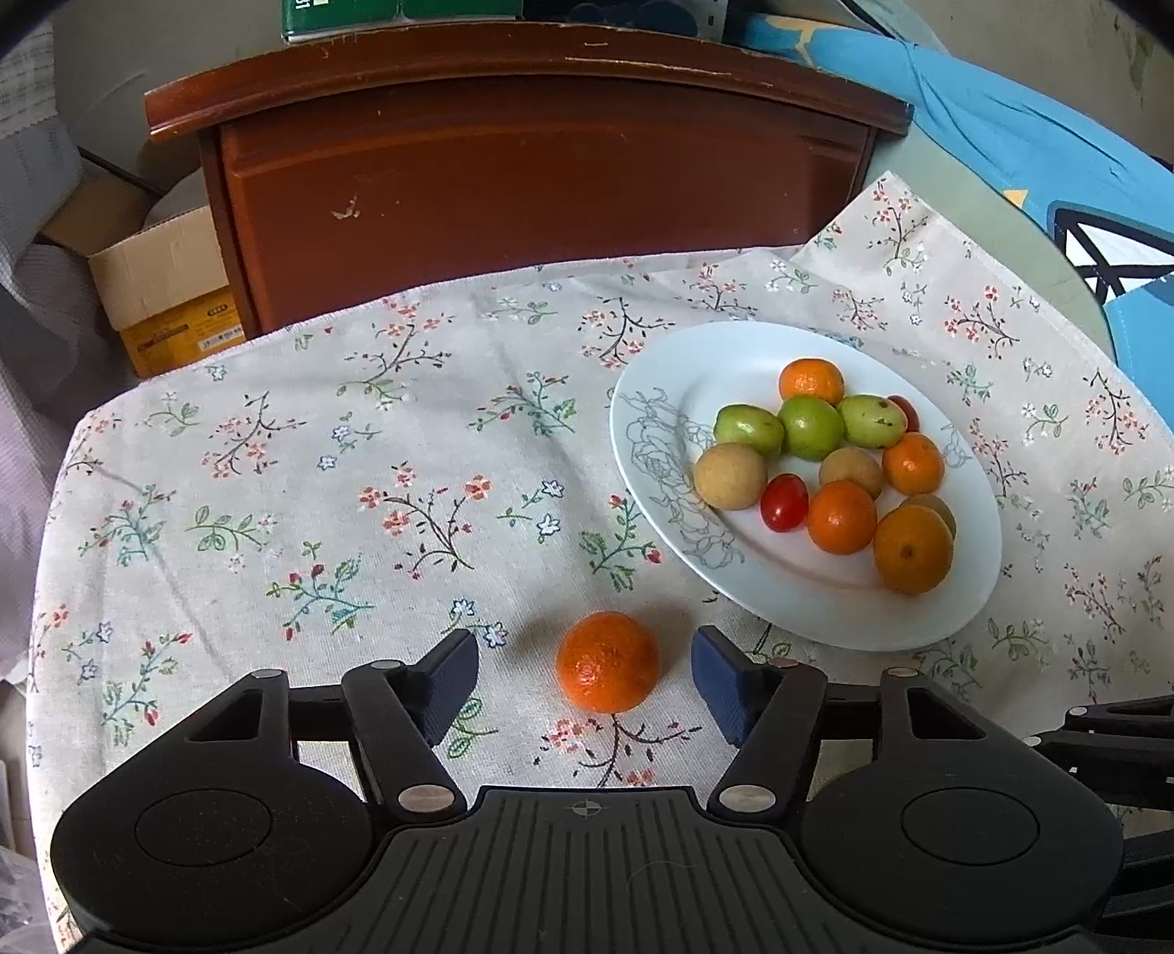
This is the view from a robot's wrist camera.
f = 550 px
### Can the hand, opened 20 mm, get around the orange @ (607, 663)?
No

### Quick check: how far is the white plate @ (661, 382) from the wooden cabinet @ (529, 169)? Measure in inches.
5.7 in

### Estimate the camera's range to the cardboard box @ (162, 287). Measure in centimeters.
29.7 cm

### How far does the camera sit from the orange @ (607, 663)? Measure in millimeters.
150 mm

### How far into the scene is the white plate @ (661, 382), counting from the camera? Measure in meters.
0.255 m

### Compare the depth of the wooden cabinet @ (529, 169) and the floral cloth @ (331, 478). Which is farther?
The wooden cabinet

